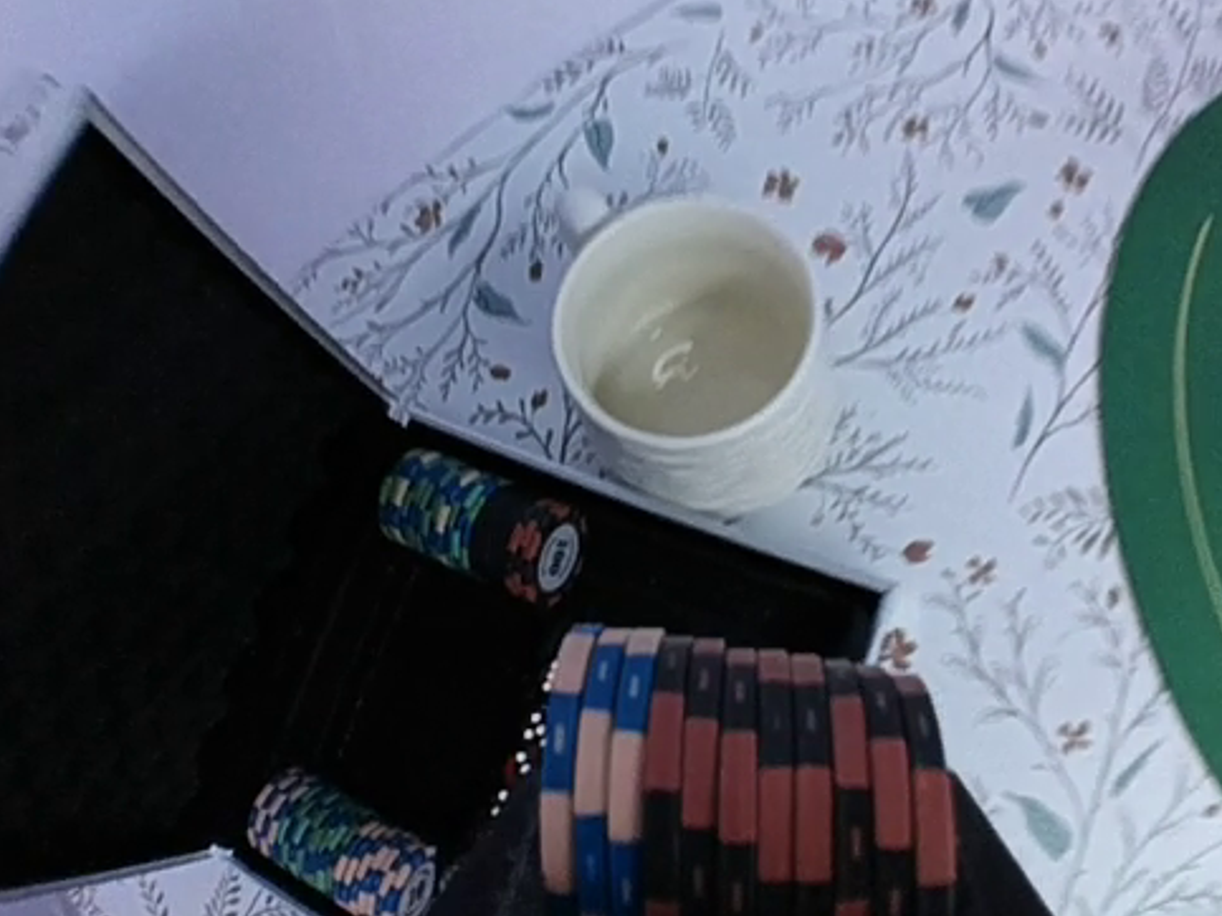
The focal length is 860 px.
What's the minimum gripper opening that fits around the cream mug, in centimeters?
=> I'd estimate 9.0 cm.
